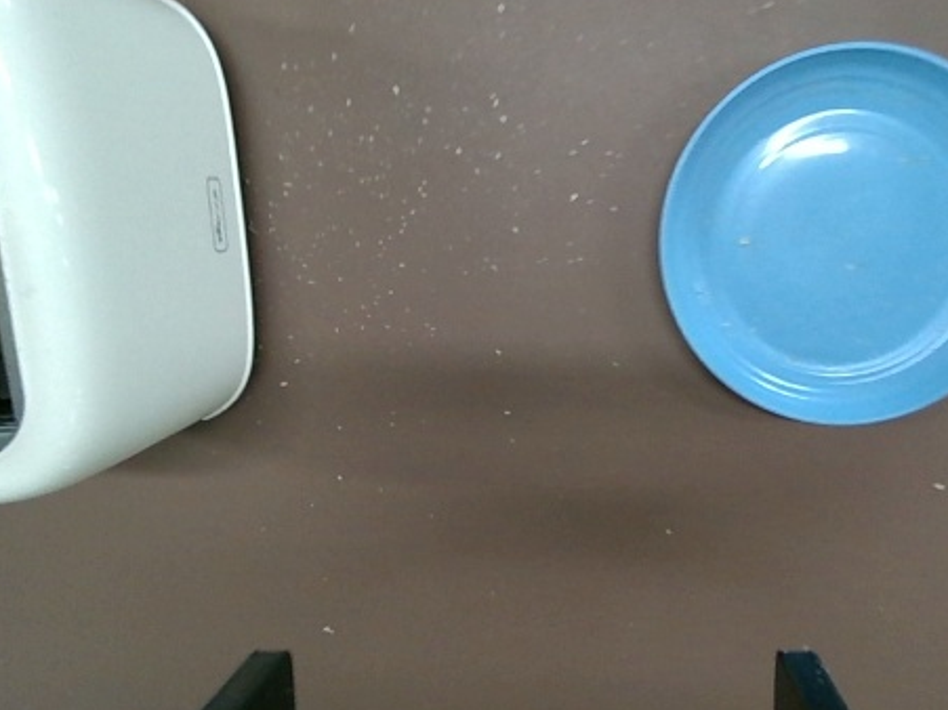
The distance from the fingertips to the blue plate at pixel <856, 230> is 0.341 m.
Reaching the toaster at pixel <80, 225> means the fingers travel 0.183 m left, 0.100 m up and 0.152 m forward.
